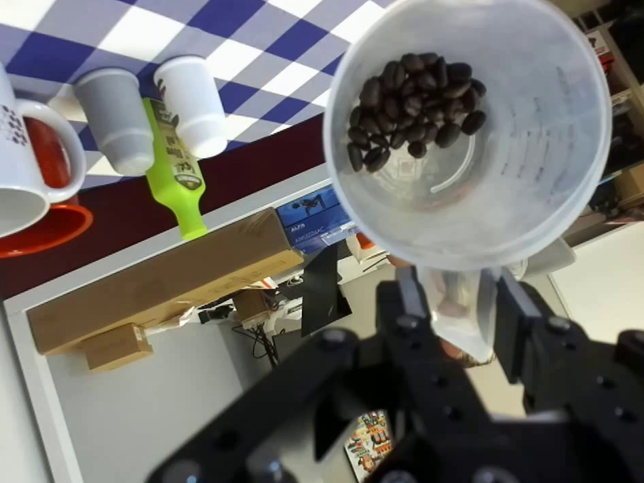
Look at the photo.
Let me know whether the cup located at <182, 76> exceeds 0.05 m in width. -> Nope.
How much distance separates the camera from the cup located at <182, 76>? (Unit: m) -> 0.356
